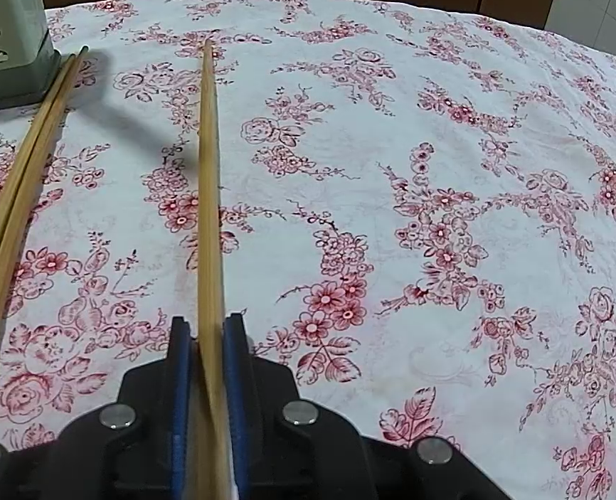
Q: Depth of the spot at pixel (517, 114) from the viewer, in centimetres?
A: Its depth is about 24.9 cm.
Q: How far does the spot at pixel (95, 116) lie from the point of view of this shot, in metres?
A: The spot at pixel (95, 116) sits about 0.188 m away.
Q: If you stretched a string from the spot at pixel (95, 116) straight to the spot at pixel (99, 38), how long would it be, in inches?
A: Estimated: 3.7 in.
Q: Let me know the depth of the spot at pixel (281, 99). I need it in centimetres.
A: Close to 21.5 cm.
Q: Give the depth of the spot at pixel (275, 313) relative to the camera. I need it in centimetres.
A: Depth: 14.0 cm.
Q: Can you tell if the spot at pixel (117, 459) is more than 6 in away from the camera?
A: no
